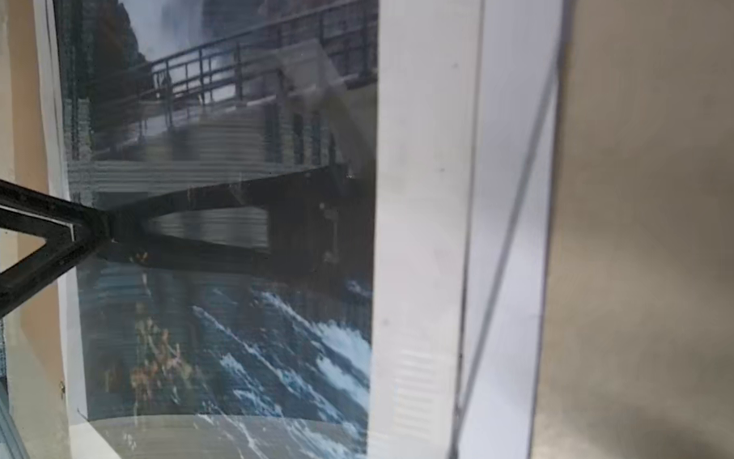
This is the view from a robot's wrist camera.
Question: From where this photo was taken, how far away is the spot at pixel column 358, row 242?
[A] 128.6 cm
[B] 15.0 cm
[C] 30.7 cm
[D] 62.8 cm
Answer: B

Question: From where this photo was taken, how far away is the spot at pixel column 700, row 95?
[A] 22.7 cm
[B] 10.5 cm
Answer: B

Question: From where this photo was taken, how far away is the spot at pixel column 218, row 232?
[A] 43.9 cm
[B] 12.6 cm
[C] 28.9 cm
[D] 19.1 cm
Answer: D

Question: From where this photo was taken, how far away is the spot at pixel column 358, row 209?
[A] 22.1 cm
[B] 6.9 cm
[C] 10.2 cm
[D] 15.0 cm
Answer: D

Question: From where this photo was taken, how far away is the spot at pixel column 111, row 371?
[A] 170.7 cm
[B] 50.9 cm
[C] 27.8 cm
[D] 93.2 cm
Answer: C

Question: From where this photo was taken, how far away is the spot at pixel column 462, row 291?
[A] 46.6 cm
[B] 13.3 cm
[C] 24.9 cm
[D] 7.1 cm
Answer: B

